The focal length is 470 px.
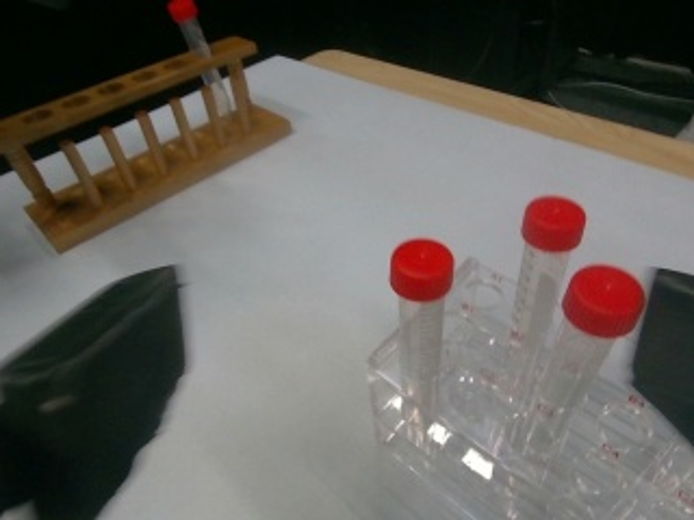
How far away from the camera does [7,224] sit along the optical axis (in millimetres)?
412

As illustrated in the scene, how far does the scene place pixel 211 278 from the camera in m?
0.340

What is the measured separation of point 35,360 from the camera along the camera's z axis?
0.196ft

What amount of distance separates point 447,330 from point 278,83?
1.520 feet

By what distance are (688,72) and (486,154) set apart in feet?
6.385

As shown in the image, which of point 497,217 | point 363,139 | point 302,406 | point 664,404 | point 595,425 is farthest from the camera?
point 363,139

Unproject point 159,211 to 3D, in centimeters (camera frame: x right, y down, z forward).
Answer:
(-16.0, -4.2, 40.5)

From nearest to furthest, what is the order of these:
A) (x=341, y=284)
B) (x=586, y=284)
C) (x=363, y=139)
(x=586, y=284) → (x=341, y=284) → (x=363, y=139)

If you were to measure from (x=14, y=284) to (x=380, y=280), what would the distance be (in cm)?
27.1

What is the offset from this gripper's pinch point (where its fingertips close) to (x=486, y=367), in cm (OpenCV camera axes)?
(4.4, 3.7, 7.5)

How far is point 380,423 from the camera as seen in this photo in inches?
8.80

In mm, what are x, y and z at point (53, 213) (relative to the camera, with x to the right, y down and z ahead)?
(-242, -38, 392)

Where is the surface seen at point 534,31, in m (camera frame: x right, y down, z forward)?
(0.621, -0.758, 1.534)

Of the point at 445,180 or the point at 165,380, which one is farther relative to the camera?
the point at 445,180

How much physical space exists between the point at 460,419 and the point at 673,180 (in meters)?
0.318

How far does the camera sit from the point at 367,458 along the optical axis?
235mm

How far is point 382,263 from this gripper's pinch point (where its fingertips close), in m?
0.223

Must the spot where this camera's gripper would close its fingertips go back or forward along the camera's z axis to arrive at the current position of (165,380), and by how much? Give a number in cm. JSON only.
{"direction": "back", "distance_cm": 3.1}

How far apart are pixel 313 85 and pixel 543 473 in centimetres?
50.5

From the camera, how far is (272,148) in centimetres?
46.5

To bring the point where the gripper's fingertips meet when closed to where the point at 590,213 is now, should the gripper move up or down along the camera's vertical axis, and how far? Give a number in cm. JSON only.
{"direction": "up", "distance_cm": 4.2}

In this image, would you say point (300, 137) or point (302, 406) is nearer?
point (302, 406)

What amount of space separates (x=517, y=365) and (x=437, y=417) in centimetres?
3.9

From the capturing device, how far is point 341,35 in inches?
60.56

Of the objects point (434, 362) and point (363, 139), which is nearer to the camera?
point (434, 362)

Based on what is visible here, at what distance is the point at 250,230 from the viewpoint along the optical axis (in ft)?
1.231

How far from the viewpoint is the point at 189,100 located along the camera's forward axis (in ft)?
1.830
